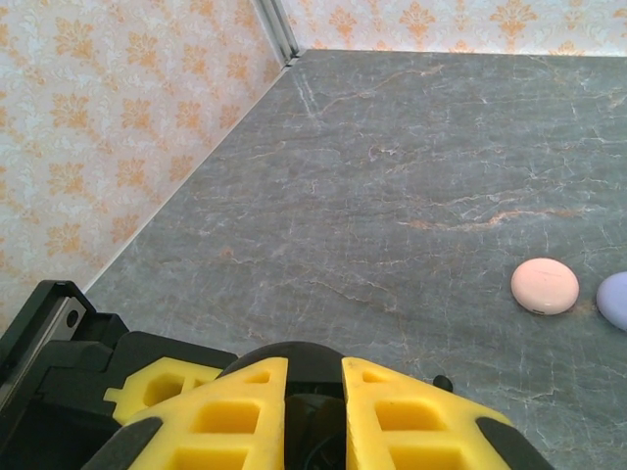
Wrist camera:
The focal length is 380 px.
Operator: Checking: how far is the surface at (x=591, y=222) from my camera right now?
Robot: ~0.352 meters
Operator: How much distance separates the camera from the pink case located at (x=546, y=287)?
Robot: ~0.312 meters
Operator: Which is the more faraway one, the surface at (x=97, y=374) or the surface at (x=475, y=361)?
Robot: The surface at (x=475, y=361)
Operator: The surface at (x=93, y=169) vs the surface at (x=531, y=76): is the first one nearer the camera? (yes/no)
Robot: No
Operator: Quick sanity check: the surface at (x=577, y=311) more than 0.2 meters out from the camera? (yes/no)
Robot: Yes
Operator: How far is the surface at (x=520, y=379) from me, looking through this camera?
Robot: ~0.297 meters
